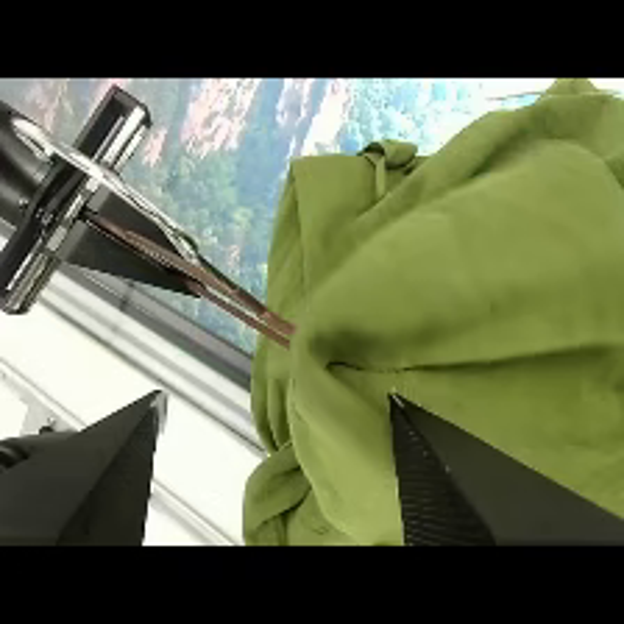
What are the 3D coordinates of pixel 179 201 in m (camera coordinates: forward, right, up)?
(0.605, -0.086, 0.136)

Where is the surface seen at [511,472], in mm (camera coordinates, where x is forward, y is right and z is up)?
(106, 40, -21)

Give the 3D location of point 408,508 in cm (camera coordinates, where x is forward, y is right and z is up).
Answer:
(13.1, 2.8, -3.3)

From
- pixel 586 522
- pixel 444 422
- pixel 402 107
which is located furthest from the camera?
pixel 402 107

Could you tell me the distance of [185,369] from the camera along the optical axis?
0.613 m

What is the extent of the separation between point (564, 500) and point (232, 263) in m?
0.491

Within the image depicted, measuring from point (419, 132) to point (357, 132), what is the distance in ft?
0.166

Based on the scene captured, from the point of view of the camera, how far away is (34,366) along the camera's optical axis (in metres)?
0.731

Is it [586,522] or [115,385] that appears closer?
[586,522]

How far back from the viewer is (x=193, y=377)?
1.991 feet

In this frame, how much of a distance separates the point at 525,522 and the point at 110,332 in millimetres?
610

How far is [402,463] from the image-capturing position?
0.430 feet

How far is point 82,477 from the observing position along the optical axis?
114mm

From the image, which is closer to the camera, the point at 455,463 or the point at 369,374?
the point at 455,463

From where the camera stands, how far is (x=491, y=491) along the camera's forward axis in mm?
101

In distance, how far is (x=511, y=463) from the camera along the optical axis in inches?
4.32

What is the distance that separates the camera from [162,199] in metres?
0.617

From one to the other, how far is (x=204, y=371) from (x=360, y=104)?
270 mm

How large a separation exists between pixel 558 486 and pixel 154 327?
1.832 feet

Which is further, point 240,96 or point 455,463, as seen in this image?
point 240,96

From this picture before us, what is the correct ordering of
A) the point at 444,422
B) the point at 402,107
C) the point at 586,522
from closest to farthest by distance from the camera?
the point at 586,522
the point at 444,422
the point at 402,107

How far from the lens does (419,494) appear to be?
120 millimetres
